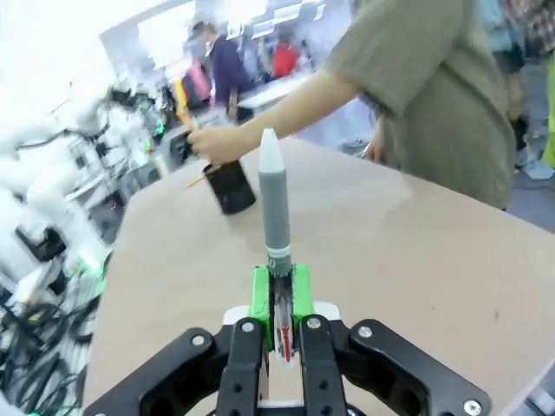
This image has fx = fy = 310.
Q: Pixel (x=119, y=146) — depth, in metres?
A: 2.93 m
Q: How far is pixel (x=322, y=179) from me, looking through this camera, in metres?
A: 0.60 m
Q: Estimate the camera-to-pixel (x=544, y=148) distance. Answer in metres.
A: 1.64 m
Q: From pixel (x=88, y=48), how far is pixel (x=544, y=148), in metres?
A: 5.15 m
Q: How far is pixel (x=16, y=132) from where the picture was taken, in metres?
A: 0.87 m
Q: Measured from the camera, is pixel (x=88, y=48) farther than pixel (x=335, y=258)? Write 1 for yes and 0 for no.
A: 1
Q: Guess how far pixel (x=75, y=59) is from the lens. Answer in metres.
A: 3.23 m
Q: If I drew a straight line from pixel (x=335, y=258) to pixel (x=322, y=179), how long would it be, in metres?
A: 0.24 m
